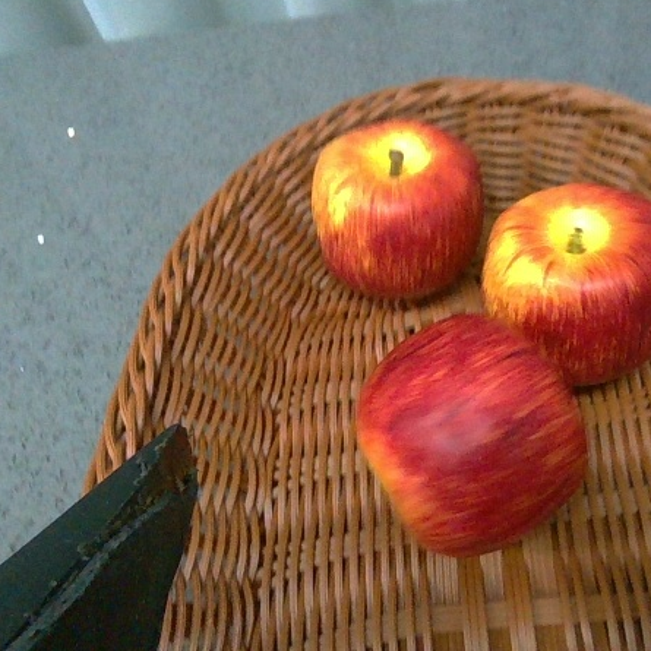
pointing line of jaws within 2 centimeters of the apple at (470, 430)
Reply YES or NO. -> NO
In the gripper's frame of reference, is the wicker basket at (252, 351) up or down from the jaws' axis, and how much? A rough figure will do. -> 7 centimeters down
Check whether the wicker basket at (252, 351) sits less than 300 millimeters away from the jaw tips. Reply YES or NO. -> YES
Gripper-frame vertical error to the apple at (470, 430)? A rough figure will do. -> 4 centimeters down
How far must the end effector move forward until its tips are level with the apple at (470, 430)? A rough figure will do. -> about 4 centimeters
